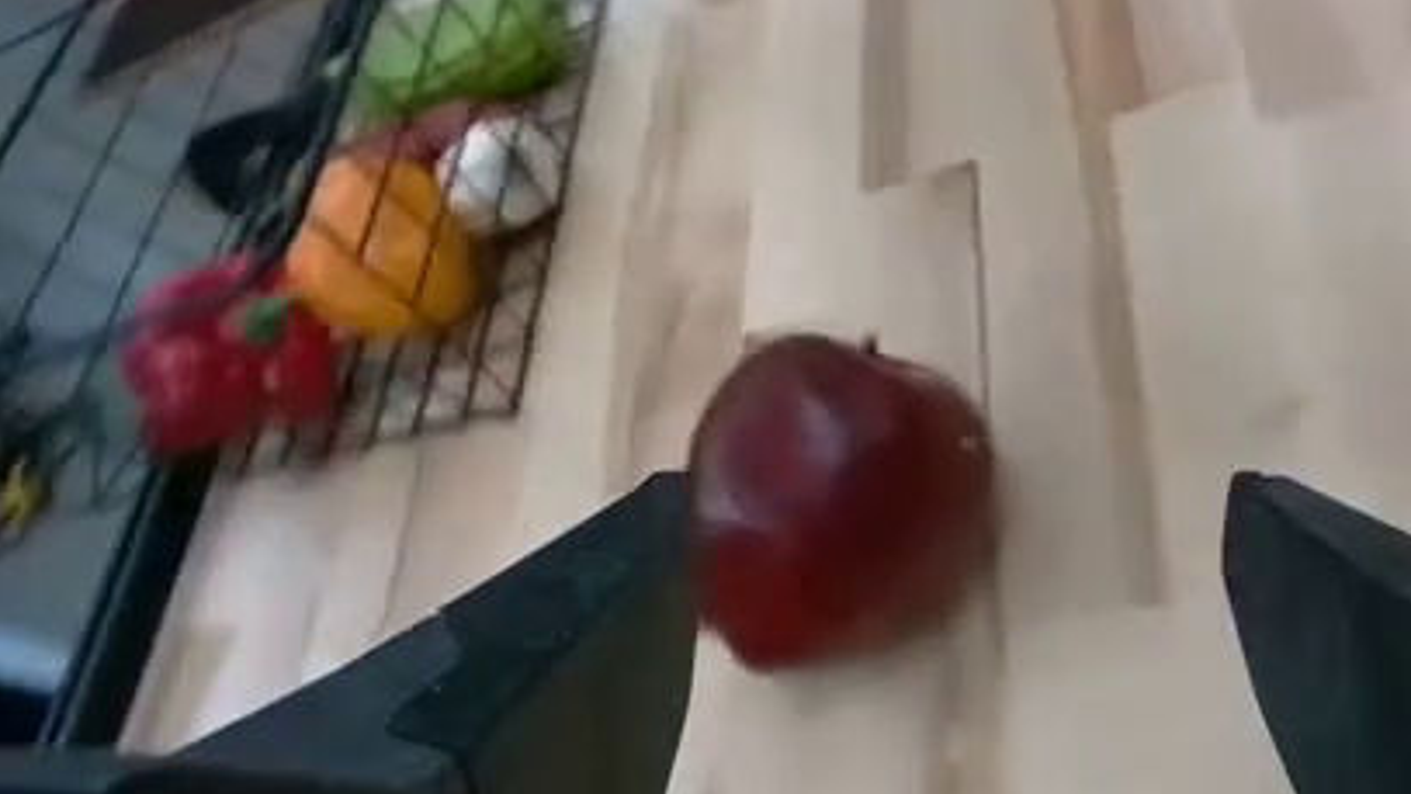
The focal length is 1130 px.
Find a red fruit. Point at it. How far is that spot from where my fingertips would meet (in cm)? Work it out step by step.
Where the fingertips would meet: pixel (970, 518), depth: about 11.0 cm
Red fruit: pixel (837, 452), depth: about 25.2 cm
Ahead = object depth - fingertip depth = 25.2 - 11.0 = 14.2 cm
Right of the fingertips: about -1.7 cm
Down from the fingertips: about 1.0 cm
Distance = sqrt(ahead^2 + right^2 + down^2) = sqrt(14.2^2 + (-1.7)^2 + 1.0^2) = 14.3 cm
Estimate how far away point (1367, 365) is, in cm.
27.5
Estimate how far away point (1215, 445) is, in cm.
28.3
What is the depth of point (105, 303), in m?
2.579
